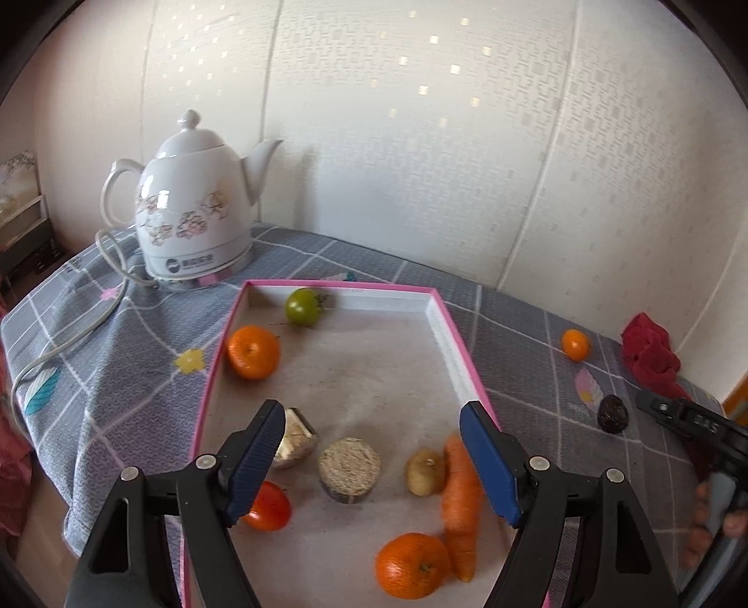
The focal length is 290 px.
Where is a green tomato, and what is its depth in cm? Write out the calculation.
Position in the image: (302, 305)
Endpoints: (296, 323), (311, 289)
Size in pixels = sqrt((311 - 296)^2 + (323 - 289)^2) = 37 px
True size: about 3.2 cm
Depth = focal length * true size / size in pixels = 290 * 3.2 / 37 = 25.1 cm
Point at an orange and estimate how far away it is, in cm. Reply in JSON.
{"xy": [253, 347], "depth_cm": 18.9}
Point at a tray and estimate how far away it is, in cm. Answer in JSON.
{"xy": [385, 372], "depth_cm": 23.1}
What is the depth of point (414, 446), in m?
0.18
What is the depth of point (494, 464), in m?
0.08
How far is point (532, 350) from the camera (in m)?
0.28
